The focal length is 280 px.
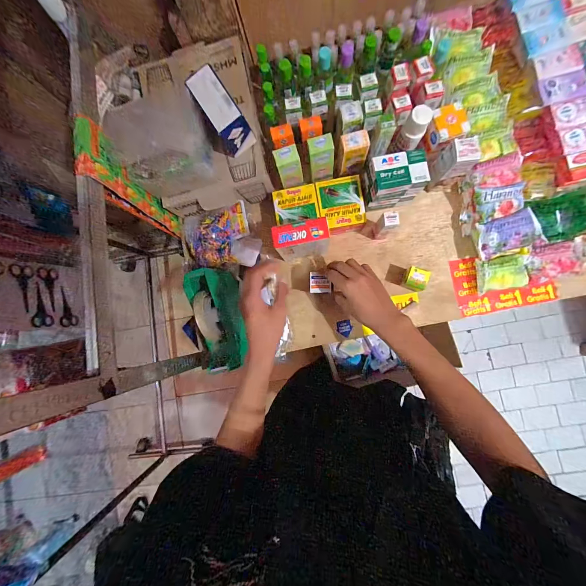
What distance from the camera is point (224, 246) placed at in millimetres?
546

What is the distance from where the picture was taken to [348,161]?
1.679ft

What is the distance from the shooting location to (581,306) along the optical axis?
47.06 inches

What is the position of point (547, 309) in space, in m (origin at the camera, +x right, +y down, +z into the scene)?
(1.135, 0.071, 1.230)

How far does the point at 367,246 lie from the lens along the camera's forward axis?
1.886 feet

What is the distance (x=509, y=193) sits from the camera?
495 millimetres

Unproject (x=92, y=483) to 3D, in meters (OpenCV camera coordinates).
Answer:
(-1.038, 0.987, 1.425)

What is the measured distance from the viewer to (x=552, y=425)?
3.947 ft

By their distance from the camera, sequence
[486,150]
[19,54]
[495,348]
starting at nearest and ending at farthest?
[19,54] → [486,150] → [495,348]

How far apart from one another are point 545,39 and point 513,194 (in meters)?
0.318

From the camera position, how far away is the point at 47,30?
0.405 meters

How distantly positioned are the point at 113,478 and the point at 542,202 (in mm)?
2009

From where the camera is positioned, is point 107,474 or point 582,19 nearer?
point 582,19

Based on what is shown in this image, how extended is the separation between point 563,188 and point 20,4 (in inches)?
35.53

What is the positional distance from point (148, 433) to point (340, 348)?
3.500ft

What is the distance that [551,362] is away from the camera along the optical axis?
121.6 cm

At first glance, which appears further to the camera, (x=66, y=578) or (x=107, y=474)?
(x=107, y=474)

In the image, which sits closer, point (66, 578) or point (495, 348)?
point (66, 578)

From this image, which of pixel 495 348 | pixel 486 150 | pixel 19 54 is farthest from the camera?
pixel 495 348

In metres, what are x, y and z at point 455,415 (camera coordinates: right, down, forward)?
(0.223, 0.169, 0.379)

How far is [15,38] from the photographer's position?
0.360 m

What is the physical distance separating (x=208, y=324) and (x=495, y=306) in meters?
0.551

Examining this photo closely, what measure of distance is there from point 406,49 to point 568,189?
405 mm
